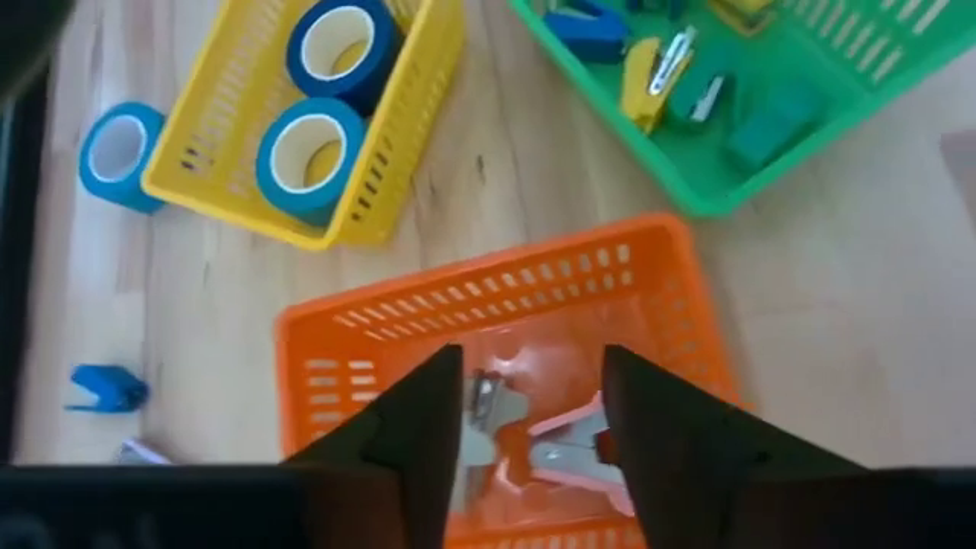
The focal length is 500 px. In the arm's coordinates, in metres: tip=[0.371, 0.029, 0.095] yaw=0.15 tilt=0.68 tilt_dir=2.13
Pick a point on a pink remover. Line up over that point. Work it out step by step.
Pink remover: pixel (566, 446)
Spot straight below the gripper: (594, 387)
Error right in the picture ≈ -0.009 m
Error up in the picture ≈ -0.022 m
Picture right, in the arm's axes = (cos(yaw), sin(yaw)) = (cos(0.15), sin(0.15)) = (0.989, 0.149)
Picture up, in the arm's axes = (-sin(yaw), cos(yaw)) = (-0.149, 0.989)
Move = error right × picture right + error up × picture up = -0.009 × (0.989, 0.149) + (-0.022) × (-0.149, 0.989) = (-0.006, -0.023) m
Goal = tip + move = (0.371, 0.029) + (-0.006, -0.023) = (0.365, 0.006) m
Distance to move = √((-0.006)² + (-0.023)²) = 0.024 m
Lined up before moving (within 0.02 m)? 0.024 ≥ 0.02, so no
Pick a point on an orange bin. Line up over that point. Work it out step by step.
Orange bin: pixel (458, 314)
Spot straight below the gripper: (594, 387)
Error right in the picture ≈ -0.051 m
Error up in the picture ≈ 0.030 m
Picture right, in the arm's axes = (cos(yaw), sin(yaw)) = (cos(0.15), sin(0.15)) = (0.989, 0.149)
Picture up, in the arm's axes = (-sin(yaw), cos(yaw)) = (-0.149, 0.989)
Move = error right × picture right + error up × picture up = -0.051 × (0.989, 0.149) + 0.030 × (-0.149, 0.989) = (-0.055, 0.022) m
Goal = tip + move = (0.371, 0.029) + (-0.055, 0.022) = (0.316, 0.051) m
Distance to move = √((-0.055)² + 0.022²) = 0.059 m
Lined up before moving (within 0.02 m)? 0.059 ≥ 0.02, so no
